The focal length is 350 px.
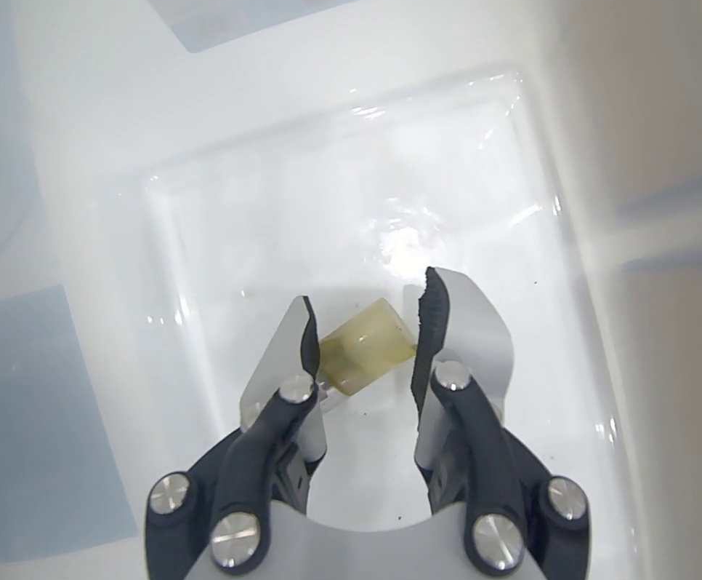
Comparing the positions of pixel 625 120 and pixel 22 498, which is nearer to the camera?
pixel 625 120

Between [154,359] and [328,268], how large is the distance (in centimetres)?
8.6

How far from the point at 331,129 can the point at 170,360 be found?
0.121 m

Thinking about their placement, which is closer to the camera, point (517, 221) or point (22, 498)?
point (517, 221)

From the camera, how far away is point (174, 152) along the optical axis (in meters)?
0.155

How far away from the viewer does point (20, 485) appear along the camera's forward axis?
0.173 meters

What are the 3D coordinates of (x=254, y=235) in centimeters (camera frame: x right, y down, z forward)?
(-4.1, -2.3, 15.3)

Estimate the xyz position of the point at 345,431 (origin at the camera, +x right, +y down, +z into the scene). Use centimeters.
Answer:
(-0.3, 6.1, 14.9)

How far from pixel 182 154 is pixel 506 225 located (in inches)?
5.53

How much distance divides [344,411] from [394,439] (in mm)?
25

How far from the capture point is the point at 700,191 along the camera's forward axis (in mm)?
99

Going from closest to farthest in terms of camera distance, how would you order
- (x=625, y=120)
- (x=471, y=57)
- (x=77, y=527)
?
(x=625, y=120) → (x=471, y=57) → (x=77, y=527)

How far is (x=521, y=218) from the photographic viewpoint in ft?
0.464

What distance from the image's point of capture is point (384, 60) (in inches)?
5.73

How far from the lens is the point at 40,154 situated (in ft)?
0.545

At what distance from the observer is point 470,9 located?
14.2 centimetres

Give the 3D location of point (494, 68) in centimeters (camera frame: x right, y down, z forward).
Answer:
(6.0, -9.3, 14.1)

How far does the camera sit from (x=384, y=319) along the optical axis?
115mm

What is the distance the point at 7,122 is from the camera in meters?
0.170

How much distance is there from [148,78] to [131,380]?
134 millimetres

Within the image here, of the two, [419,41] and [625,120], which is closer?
[625,120]

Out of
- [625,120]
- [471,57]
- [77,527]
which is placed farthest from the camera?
[77,527]

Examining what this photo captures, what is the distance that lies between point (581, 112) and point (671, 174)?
41 millimetres
